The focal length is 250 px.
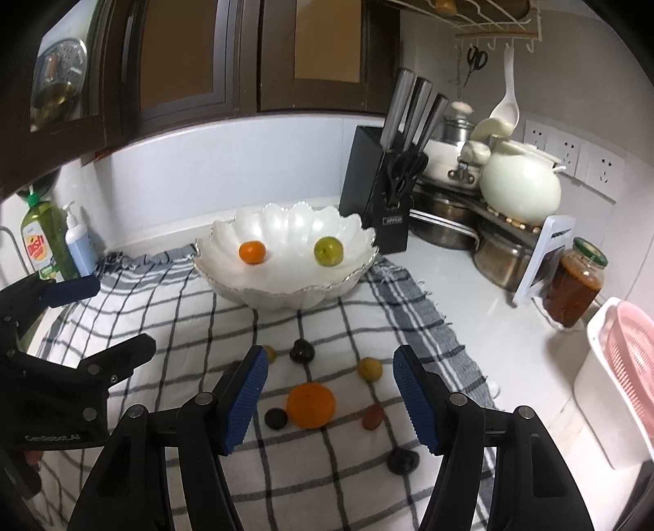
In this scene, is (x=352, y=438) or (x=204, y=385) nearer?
(x=352, y=438)

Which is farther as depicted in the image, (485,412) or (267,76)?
(267,76)

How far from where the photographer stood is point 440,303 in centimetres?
36.2

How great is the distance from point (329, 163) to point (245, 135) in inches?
7.75

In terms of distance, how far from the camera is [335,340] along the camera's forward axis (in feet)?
0.998

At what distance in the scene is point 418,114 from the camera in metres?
0.293

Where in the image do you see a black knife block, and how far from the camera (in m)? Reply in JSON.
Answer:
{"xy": [378, 192], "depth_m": 0.404}

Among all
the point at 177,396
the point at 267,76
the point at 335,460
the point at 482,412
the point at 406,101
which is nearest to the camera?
the point at 482,412

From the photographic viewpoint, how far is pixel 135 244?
43.1 cm

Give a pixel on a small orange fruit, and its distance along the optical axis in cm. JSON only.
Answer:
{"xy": [252, 252], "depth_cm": 39.9}

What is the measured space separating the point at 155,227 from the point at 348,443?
0.543 metres

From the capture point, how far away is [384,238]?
45.2cm

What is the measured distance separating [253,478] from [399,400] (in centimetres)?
16.4

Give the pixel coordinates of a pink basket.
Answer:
(629, 347)

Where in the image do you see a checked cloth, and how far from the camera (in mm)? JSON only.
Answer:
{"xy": [171, 311], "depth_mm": 329}

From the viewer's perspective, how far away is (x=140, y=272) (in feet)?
1.322

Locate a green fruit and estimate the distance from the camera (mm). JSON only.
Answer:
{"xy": [328, 251], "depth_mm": 397}

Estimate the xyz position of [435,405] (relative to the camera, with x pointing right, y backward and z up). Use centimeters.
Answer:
(3.5, -7.2, -4.2)

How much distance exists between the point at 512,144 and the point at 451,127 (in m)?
0.171

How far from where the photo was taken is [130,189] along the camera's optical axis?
1.231 ft

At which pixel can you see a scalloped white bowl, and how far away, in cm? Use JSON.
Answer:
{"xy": [286, 262], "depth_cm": 43.2}

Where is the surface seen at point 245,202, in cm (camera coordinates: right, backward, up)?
(-18.4, -50.5, 17.0)

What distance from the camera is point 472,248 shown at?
1.646 feet
